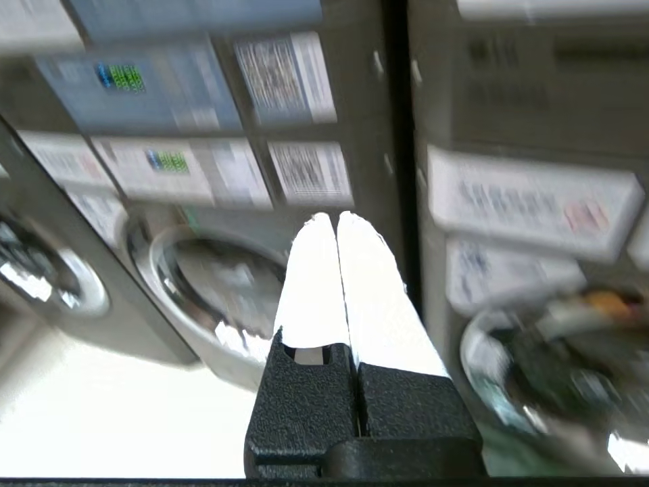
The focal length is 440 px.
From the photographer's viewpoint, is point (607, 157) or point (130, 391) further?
point (130, 391)

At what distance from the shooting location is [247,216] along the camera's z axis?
68.5 cm

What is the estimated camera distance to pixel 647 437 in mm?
750

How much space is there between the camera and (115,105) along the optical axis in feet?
1.893

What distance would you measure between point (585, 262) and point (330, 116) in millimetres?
324

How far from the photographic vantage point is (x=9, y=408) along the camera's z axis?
1544mm

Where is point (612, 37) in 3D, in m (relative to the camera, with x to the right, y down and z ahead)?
(0.207, -0.148, 0.330)

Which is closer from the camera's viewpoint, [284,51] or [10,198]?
[284,51]

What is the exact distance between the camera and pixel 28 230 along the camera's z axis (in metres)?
1.038

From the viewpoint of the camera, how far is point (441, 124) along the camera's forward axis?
1.478 feet

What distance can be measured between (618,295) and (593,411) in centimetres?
33.4

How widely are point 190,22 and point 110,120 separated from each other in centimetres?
22.7

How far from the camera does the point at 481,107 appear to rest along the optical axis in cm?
41.5

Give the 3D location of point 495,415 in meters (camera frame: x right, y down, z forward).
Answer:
(0.329, 0.332, 0.870)

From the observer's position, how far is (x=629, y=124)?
1.216ft

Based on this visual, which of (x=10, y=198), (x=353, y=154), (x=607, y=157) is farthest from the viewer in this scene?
(x=10, y=198)

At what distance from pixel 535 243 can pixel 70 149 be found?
69.3cm

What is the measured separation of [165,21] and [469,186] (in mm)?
369

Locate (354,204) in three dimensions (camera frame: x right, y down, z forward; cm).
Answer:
(3.9, -5.3, 60.5)

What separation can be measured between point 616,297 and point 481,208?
192 millimetres

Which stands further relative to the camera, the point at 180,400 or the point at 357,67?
the point at 180,400

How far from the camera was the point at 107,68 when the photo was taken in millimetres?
531

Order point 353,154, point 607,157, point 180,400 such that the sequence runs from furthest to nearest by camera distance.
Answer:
point 180,400, point 353,154, point 607,157
